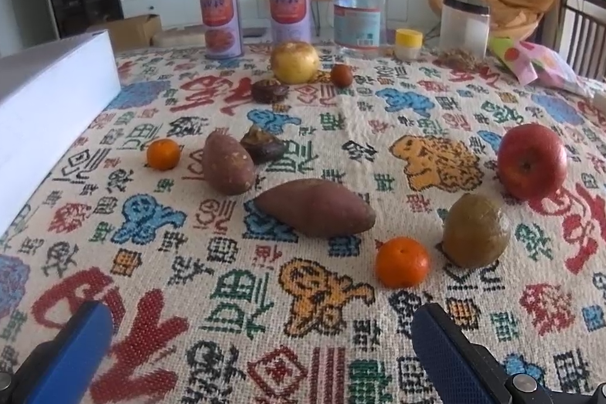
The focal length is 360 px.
1. Identify the one closer to the camera: the red apple at (533,155) or the yellow apple at (295,60).
The red apple.
2. Across, is the yellow apple at (295,60) bigger than 1.4 in?
Yep.
3. What's the straight distance from the red apple at (533,155) over to the yellow apple at (295,60) in inches?
12.0 in.
